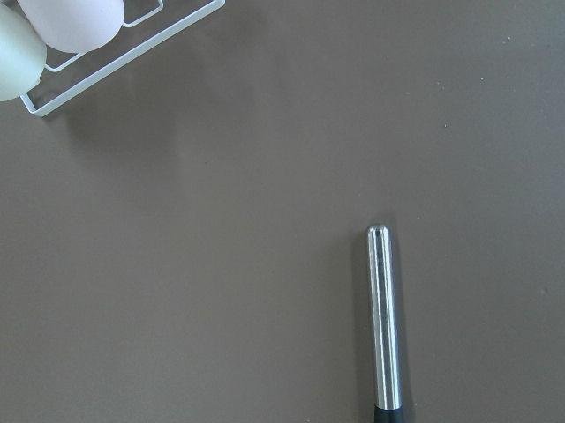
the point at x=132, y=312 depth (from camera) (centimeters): 41.9
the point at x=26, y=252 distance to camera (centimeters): 42.6
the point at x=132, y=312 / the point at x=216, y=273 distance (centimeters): 9.5
